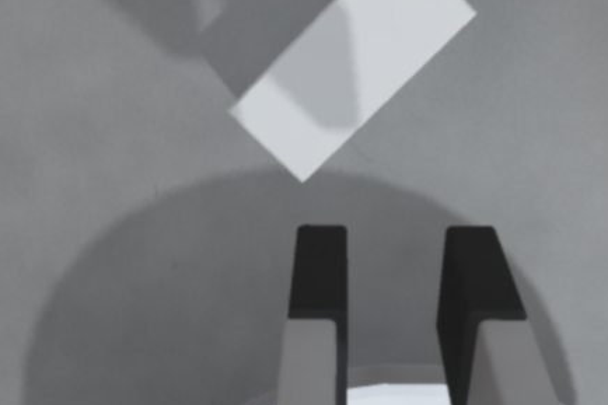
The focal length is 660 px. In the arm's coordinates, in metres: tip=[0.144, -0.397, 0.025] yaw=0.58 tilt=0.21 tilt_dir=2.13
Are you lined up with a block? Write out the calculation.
Block: pixel (352, 56)
Spot straight below the gripper: (376, 188)
Offset right in the image ≈ -0.008 m
Offset up in the image ≈ 0.037 m
Image right, in the arm's axes = (cos(yaw), sin(yaw)) = (cos(0.58), sin(0.58)) = (0.836, 0.548)
Image up, in the arm's axes = (-sin(yaw), cos(yaw)) = (-0.548, 0.836)
Move = offset right · image right + offset up · image up = -0.008 · (0.836, 0.548) + 0.037 · (-0.548, 0.836) = (-0.027, 0.027) m
Goal = tip + move = (0.144, -0.397) + (-0.027, 0.027) = (0.117, -0.370) m
Length of the move = √((-0.027)² + 0.027²) = 0.038 m
Lined up (within 0.02 m)? 0.038 ≥ 0.02, so no
